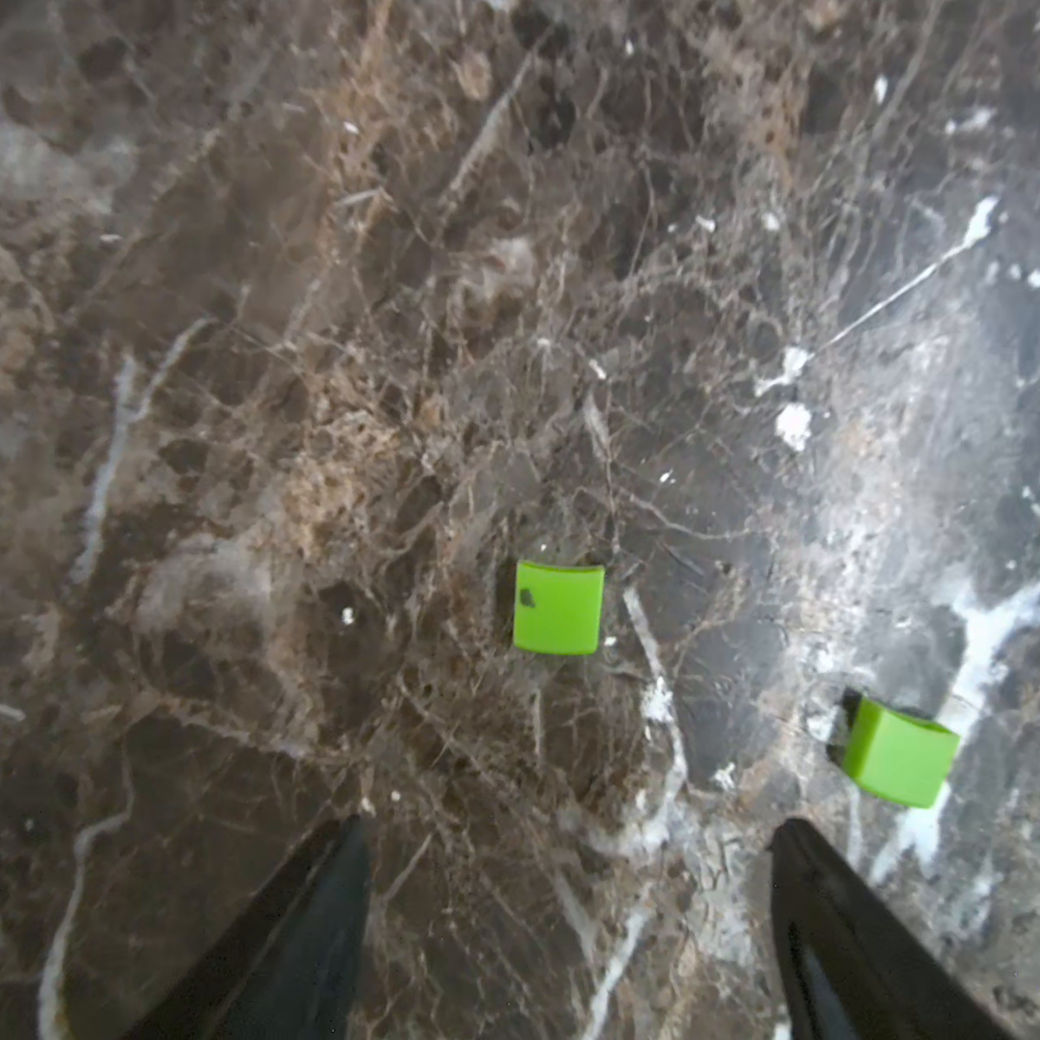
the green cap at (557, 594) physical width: 1.8 cm
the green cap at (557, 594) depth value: 12.0 cm
